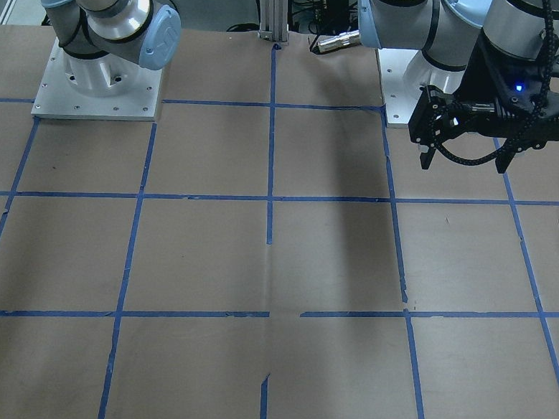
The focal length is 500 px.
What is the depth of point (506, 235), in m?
0.950
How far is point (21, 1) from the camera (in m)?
2.263
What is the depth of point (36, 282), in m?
0.863
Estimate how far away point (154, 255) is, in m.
0.901
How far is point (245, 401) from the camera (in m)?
0.775
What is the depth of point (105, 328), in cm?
82.7
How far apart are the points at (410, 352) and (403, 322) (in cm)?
5.3
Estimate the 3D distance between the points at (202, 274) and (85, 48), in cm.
50.7
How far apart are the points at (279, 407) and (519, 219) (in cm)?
58.0
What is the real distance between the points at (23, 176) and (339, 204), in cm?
61.5
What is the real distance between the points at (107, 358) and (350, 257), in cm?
44.2
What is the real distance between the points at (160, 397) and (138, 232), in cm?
30.8
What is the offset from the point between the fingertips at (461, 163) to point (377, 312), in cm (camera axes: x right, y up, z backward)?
-6.5, -21.6, -26.0
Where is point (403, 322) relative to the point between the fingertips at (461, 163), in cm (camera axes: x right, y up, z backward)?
-2.0, -23.3, -25.8
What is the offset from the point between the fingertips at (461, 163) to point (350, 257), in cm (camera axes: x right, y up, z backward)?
-10.7, -12.3, -30.9
